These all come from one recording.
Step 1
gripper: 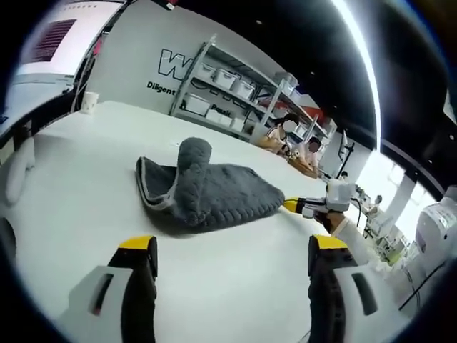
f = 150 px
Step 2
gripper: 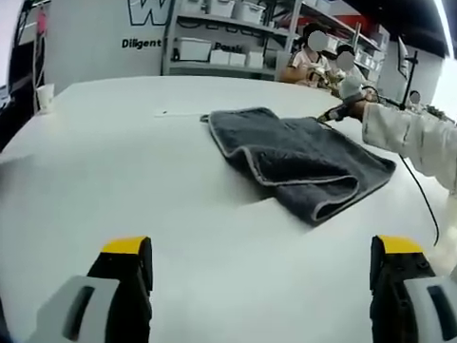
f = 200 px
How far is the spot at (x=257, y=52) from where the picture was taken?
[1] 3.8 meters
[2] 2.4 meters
[2]
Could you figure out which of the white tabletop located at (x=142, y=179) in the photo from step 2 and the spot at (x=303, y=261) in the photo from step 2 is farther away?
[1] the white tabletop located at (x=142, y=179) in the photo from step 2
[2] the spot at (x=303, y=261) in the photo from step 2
[1]
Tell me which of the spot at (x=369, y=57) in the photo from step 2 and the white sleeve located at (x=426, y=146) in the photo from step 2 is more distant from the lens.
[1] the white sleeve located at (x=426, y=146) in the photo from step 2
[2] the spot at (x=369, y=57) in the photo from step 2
[2]
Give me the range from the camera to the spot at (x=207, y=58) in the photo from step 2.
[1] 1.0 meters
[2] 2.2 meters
[2]
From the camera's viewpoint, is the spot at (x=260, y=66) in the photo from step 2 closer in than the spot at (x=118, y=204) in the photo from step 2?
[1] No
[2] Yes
[1]
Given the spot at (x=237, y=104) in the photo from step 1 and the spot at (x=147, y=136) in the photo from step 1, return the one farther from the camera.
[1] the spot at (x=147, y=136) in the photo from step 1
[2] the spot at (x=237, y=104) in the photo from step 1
[2]
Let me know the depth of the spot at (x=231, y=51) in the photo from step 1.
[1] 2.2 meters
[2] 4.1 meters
[1]
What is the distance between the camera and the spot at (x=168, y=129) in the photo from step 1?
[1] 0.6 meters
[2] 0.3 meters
[1]
